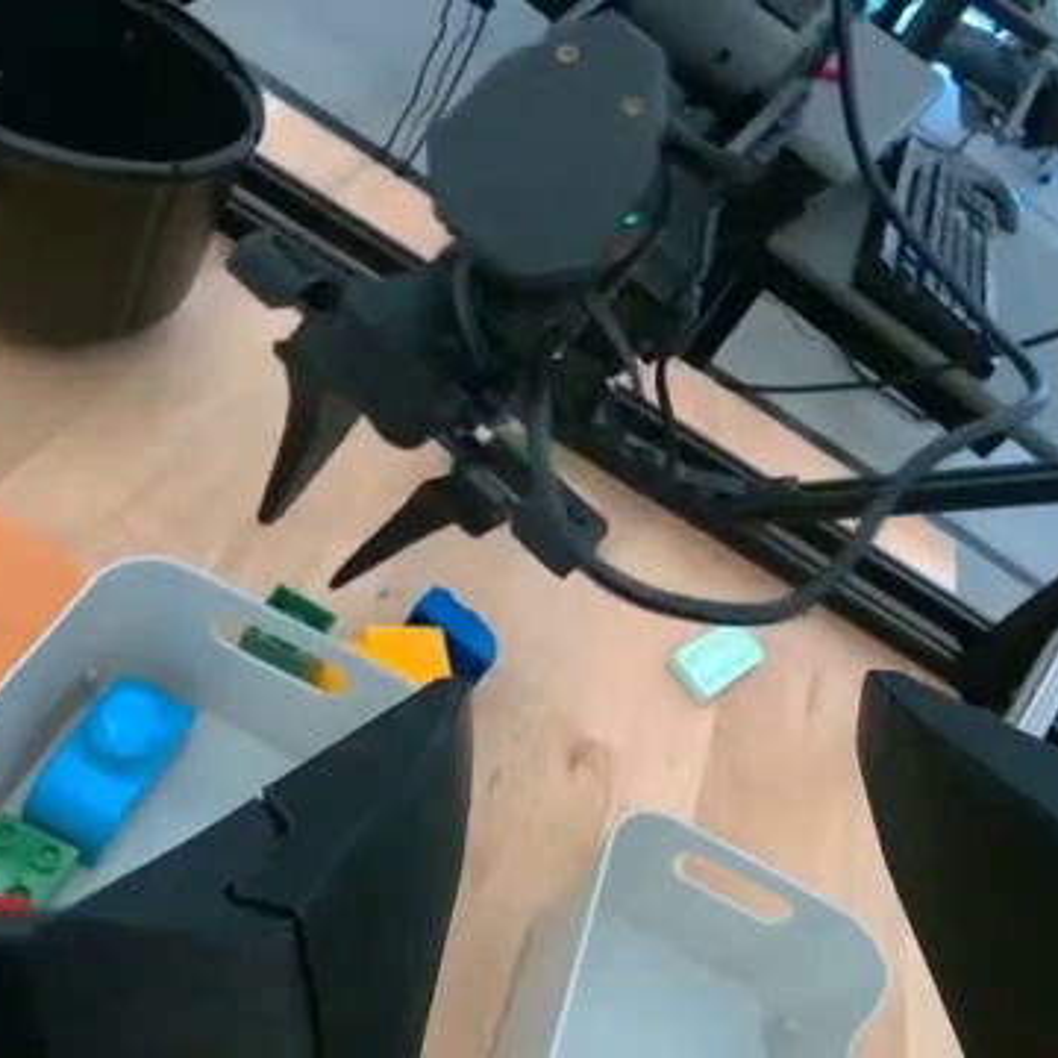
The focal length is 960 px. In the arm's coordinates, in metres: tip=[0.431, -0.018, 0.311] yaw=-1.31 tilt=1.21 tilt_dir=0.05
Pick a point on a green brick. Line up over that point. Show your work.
Green brick: pixel (1, 862)
Where the gripper would land: below the image
Offset right in the image: about -0.078 m
Offset up in the image: about 0.087 m
Image right, in the arm's axes = (cos(yaw), sin(yaw)) = (cos(-1.31), sin(-1.31)) = (0.258, -0.966)
Image up, in the arm's axes = (-sin(yaw), cos(yaw)) = (0.966, 0.258)
Move = offset right * image right + offset up * image up = -0.078 * (0.258, -0.966) + 0.087 * (0.966, 0.258) = (0.064, 0.098) m
Target = tip + move = (0.431, -0.018) + (0.064, 0.098) = (0.495, 0.080) m
Distance to move = sqrt(0.064^2 + 0.098^2) = 0.117 m
Lined up already (within 0.02 m)? 0.117 >= 0.02, so no
